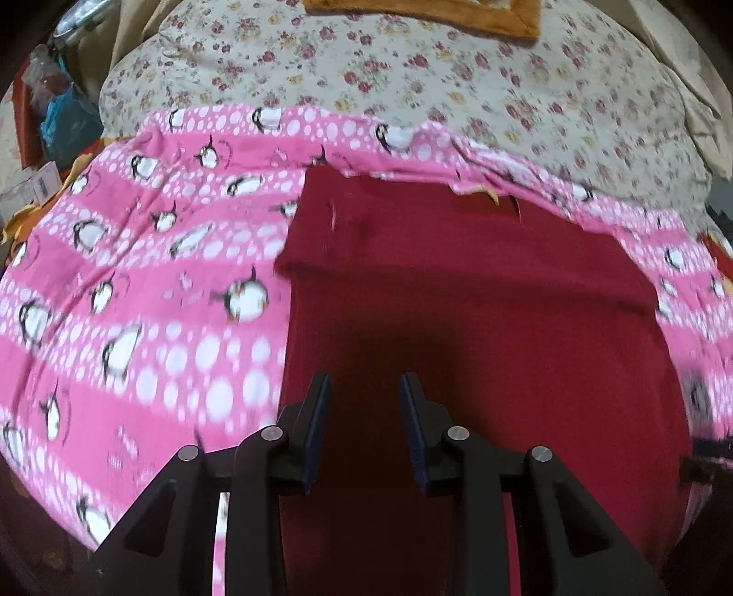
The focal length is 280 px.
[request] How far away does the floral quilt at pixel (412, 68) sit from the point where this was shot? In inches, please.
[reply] The depth of the floral quilt at pixel (412, 68) is 12.1 inches.
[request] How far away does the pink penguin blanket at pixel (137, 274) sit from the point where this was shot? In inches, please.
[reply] The depth of the pink penguin blanket at pixel (137, 274) is 8.6 inches.
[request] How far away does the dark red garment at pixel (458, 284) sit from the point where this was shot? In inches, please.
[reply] The depth of the dark red garment at pixel (458, 284) is 7.6 inches.
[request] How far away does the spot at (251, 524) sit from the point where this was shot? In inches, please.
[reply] The depth of the spot at (251, 524) is 1.7 inches.
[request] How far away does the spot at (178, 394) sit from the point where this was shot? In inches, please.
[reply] The depth of the spot at (178, 394) is 5.5 inches.
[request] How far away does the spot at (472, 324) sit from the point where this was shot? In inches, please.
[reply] The depth of the spot at (472, 324) is 7.0 inches.
